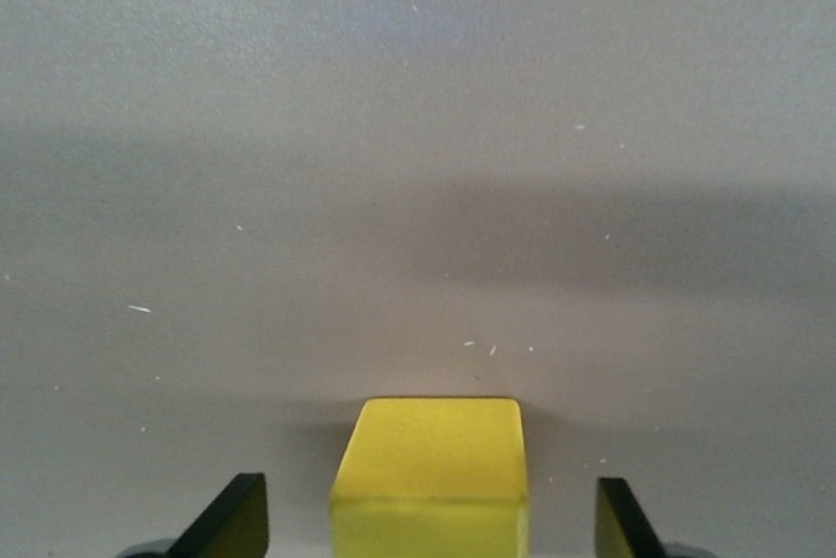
**Question:** Euclidean distance, fingertips → the block at (430, 499)?
**Answer:** About 0.029 meters.

